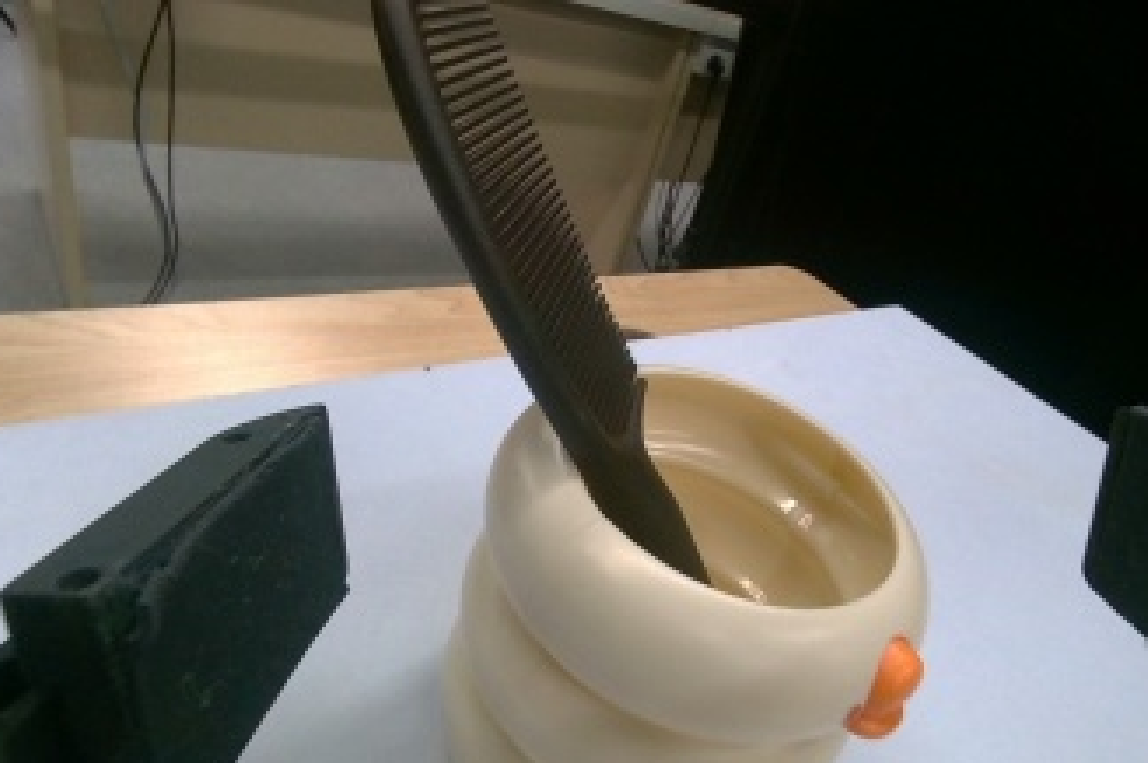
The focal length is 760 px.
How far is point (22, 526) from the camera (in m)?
0.217
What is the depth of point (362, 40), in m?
1.321
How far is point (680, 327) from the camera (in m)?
0.485
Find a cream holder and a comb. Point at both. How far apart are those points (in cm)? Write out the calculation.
Cream holder: at (680, 684), depth ≈ 13.7 cm
Comb: at (526, 264), depth ≈ 13.5 cm
Difference across the image ≈ 8.0 cm
Depth difference = 13.7 - 13.5 = 0.2 cm
Straight-line distance = sqrt(difference across the image^2 + depth difference^2) = sqrt(8.0^2 + 0.2^2) = 8.0 cm
